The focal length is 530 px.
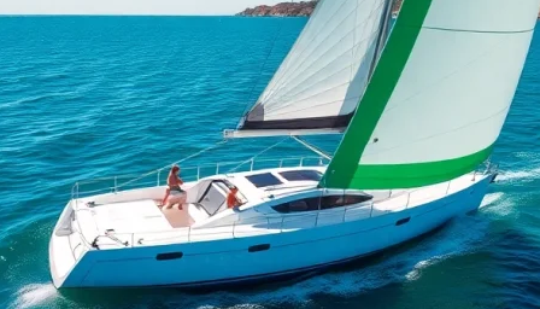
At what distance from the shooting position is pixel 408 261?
16.8 meters

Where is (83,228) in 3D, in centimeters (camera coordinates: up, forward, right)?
(-213, 1509, -525)

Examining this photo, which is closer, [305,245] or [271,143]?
[305,245]

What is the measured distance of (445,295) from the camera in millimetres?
15024

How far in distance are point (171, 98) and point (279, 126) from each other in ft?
92.7

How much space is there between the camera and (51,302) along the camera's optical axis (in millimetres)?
14425

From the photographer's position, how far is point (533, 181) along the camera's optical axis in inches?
932

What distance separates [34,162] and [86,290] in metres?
13.7

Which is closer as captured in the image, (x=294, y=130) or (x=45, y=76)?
(x=294, y=130)

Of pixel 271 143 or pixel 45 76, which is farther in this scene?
pixel 45 76

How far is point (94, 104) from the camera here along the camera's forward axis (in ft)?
135

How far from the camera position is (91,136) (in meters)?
31.2

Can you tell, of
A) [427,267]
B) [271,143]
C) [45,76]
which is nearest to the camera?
[427,267]

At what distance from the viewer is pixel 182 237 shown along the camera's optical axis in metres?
14.6

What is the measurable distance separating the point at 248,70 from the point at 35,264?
48296 millimetres

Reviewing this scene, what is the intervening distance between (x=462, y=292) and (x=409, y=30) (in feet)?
25.0

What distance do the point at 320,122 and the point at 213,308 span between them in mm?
7044

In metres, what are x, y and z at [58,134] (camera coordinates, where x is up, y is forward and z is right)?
(1.07, 31.43, -12.25)

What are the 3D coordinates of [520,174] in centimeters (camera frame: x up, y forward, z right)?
(-97, 2462, 1179)

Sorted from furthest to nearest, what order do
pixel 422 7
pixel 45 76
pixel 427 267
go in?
pixel 45 76, pixel 427 267, pixel 422 7

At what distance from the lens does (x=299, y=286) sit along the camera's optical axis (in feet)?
50.8

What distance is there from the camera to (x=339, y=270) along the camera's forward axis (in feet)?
53.5

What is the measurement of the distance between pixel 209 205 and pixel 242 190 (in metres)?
1.14
